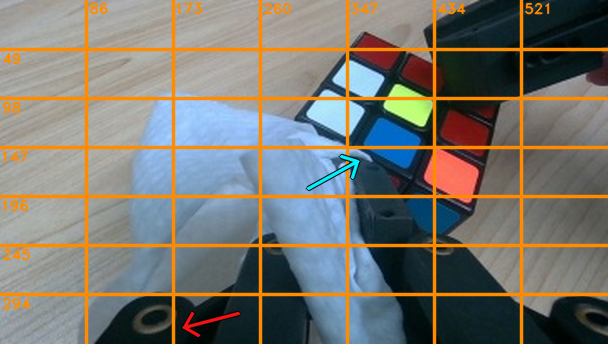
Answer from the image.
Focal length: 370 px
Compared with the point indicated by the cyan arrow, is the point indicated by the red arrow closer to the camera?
Yes.
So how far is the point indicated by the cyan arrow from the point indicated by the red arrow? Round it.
Around 6cm.
